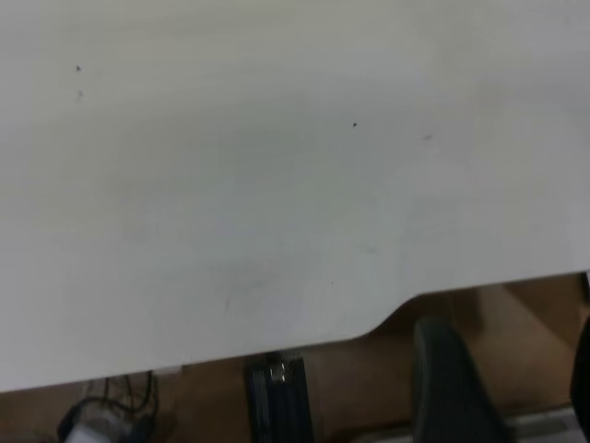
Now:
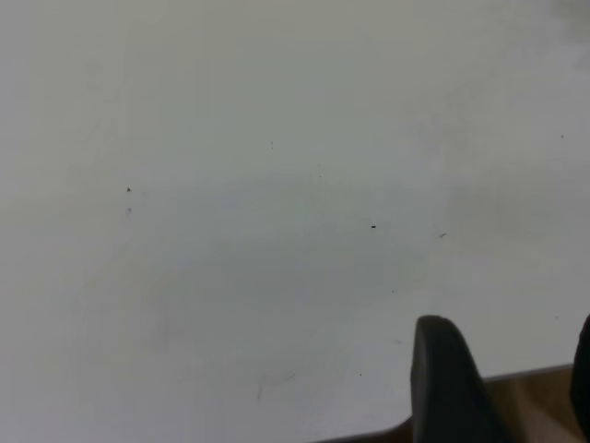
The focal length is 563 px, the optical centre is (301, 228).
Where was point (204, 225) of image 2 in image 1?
[167, 116]
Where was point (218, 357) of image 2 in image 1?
[185, 262]
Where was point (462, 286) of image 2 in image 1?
[442, 194]
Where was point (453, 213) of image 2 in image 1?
[440, 113]
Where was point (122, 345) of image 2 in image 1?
[82, 246]
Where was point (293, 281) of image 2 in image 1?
[266, 183]
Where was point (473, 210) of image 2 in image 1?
[462, 111]
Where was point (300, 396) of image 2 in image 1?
[270, 303]
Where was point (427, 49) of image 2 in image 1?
out of view
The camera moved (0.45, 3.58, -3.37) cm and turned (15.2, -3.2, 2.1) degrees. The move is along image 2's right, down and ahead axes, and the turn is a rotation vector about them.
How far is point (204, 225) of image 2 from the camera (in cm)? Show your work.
In image 1: (167, 116)
Lens distortion: small
With the camera's turn undone = (167, 116) rotated by (-15.2, 3.2, -2.1) degrees = (201, 272)
Disparity in y = 272 - 225 = 47 px
Pixels from centre = 272 - 228 = 44 px
Depth = (focal length * move down - pixels from centre * move ahead) / disparity = (563 * 3.58 - 44 * (-3.37)) / 47 = (2015.54 - (-148.28)) / 47 = 2163.82 / 47 = 46.0 cm
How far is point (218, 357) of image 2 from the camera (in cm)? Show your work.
In image 1: (185, 262)
Lens distortion: small
With the camera's turn undone = (185, 262) rotated by (-15.2, 3.2, -2.1) degrees = (216, 421)
Disparity in y = 421 - 357 = 64 px
Pixels from centre = 421 - 228 = 193 px
Depth = (focal length * move down - pixels from centre * move ahead) / disparity = (563 * 3.58 - 193 * (-3.37)) / 64 = (2015.54 - (-650.41)) / 64 = 2665.95 / 64 = 41.7 cm
